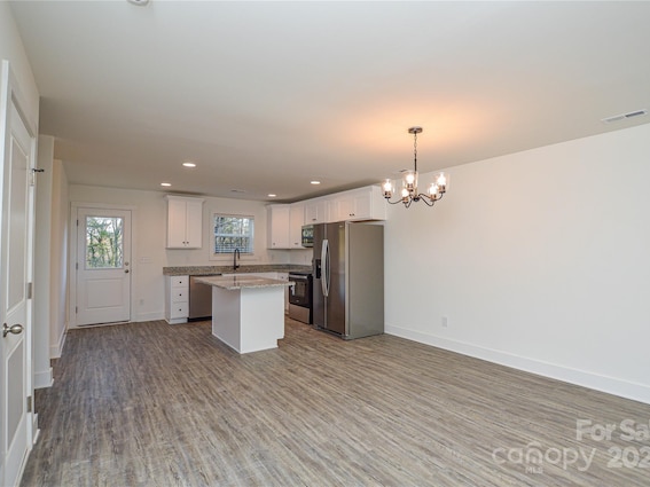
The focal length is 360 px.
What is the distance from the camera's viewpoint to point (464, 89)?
244 cm

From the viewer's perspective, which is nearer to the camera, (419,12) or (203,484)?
(419,12)

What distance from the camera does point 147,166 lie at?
468 cm

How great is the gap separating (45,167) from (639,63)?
15.7 ft

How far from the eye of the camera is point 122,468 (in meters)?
2.19

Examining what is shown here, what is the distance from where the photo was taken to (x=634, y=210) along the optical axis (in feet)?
10.4

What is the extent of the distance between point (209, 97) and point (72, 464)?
2.57 m

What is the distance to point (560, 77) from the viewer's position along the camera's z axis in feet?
7.42

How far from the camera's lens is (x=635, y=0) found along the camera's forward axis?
1588mm

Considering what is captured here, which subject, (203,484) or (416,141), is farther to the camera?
(416,141)

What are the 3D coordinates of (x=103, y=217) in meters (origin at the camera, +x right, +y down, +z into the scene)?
(-3.85, -0.46, 6.24)

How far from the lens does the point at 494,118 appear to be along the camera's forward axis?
2959 mm

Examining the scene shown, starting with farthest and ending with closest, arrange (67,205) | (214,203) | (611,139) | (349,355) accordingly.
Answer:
(214,203) > (67,205) > (349,355) > (611,139)

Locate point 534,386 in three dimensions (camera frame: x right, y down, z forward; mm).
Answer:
(2056, 1404, 3478)

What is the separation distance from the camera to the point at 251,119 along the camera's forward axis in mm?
3025

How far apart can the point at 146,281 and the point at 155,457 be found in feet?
16.0

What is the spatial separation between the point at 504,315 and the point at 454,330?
2.40 feet

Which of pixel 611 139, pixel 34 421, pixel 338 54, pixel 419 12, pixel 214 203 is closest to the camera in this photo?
pixel 419 12

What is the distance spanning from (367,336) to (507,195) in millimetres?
2803

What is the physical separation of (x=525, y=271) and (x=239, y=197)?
5.34 m

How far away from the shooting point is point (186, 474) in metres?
2.13

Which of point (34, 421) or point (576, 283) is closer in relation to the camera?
point (34, 421)

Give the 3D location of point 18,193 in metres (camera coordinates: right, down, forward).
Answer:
(-1.74, -0.29, 2.05)
